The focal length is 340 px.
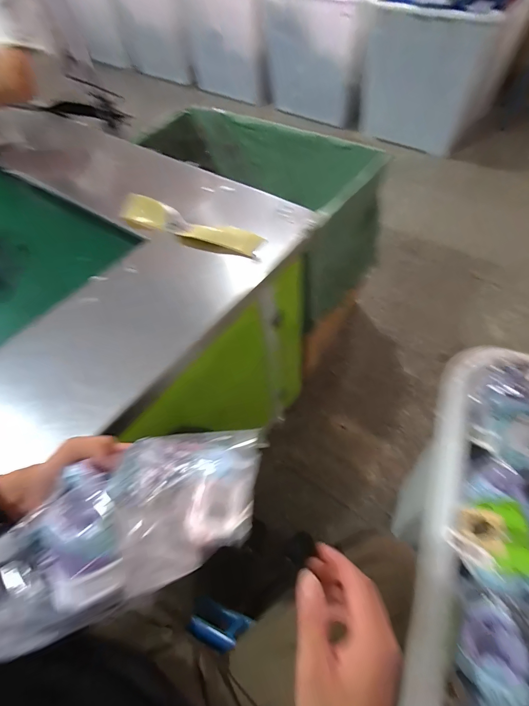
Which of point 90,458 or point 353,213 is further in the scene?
point 353,213

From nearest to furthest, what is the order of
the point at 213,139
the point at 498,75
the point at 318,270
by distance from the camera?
the point at 318,270, the point at 213,139, the point at 498,75

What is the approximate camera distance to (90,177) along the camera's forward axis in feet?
4.050

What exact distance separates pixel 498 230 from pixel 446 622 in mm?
2125

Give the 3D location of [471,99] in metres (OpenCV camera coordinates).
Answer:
(1.274, -1.536, 2.022)

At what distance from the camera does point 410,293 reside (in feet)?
5.043

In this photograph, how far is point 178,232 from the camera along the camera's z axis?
673 mm

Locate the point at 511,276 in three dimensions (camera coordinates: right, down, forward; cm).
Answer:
(125.4, -38.0, 161.9)

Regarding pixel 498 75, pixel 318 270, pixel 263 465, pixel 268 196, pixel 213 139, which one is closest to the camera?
pixel 268 196

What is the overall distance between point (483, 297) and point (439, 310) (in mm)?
226

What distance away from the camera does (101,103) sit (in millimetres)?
1160

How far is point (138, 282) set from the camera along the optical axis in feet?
2.030

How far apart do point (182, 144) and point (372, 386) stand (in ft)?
3.603

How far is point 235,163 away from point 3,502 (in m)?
1.264

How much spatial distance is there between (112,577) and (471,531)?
0.381 m

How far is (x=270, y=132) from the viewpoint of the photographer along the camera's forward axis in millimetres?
1134

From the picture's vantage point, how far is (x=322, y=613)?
263 mm

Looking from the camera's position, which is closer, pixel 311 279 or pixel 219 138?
pixel 311 279

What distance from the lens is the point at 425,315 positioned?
1.480 metres

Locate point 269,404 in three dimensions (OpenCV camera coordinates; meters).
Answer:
(0.025, 0.155, 0.996)

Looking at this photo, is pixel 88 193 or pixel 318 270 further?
pixel 88 193

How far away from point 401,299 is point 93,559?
1.531m

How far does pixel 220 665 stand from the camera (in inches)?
15.98
